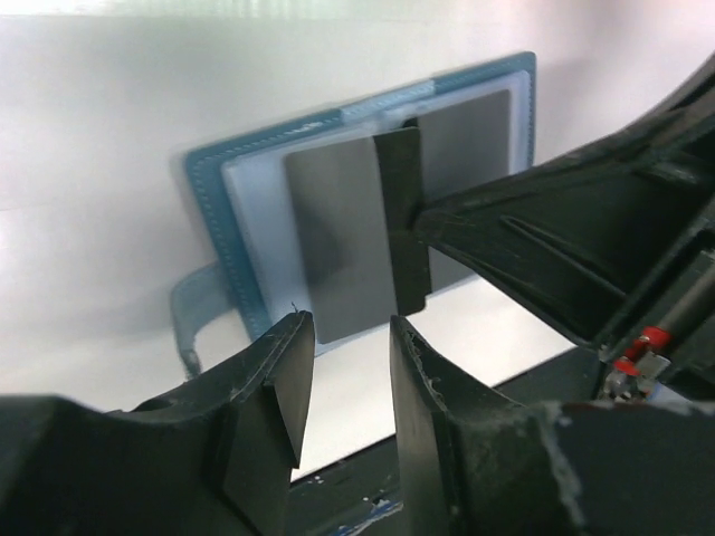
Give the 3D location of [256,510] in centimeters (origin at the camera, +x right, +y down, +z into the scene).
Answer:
(-1.9, 4.3, 7.7)

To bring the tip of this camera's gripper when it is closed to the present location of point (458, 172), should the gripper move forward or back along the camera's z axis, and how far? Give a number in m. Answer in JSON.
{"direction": "forward", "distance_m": 0.034}

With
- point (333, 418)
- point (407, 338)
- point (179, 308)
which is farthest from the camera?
point (333, 418)

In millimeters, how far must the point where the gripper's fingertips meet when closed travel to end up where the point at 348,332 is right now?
46

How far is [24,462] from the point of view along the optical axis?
31mm

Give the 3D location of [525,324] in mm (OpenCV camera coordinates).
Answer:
(106, 34, 282)

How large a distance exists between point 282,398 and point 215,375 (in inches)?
0.57

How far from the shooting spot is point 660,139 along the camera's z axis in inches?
4.79

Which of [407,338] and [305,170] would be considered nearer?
[407,338]

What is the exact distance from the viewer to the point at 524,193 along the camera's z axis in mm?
143

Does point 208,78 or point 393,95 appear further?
point 393,95

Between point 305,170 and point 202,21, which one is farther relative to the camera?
point 305,170

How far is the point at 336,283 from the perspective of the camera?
178 mm

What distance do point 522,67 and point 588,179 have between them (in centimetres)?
8.1

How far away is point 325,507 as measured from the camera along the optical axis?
0.260 metres

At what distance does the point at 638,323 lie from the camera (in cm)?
13.0

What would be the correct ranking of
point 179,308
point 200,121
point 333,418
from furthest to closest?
point 333,418 → point 179,308 → point 200,121

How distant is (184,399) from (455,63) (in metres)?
0.158

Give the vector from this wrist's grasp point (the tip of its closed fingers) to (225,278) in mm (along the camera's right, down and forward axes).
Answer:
(-45, -14, 9)

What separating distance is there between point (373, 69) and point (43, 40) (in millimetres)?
98

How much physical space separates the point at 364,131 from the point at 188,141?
0.059 metres

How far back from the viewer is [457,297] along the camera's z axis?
23.6cm

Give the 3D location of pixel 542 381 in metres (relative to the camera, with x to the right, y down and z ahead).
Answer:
(0.135, 0.082, 0.327)

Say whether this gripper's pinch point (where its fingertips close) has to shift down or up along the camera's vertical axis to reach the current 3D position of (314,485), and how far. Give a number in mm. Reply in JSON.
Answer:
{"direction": "down", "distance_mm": 104}

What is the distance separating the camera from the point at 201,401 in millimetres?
73

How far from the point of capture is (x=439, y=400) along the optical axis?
7.5 cm

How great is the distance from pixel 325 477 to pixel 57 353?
15.9cm
